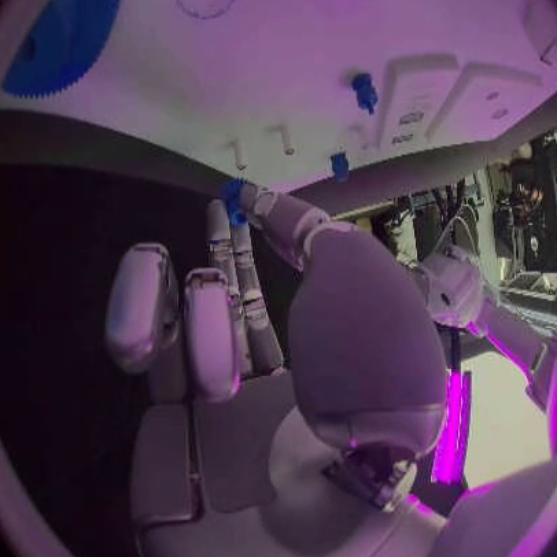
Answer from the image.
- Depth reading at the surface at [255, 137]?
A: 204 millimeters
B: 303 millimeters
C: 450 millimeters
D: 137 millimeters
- D
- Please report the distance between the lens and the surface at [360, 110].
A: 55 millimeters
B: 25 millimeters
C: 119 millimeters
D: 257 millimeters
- C
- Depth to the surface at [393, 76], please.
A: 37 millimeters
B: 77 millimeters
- B
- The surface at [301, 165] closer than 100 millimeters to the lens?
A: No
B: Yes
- A
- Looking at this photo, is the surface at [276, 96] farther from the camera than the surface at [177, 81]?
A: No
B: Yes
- B
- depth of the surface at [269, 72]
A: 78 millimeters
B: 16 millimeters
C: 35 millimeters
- A
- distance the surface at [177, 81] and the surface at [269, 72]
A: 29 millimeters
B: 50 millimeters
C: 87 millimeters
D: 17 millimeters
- B
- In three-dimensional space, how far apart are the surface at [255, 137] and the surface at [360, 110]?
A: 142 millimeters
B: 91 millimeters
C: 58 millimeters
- B
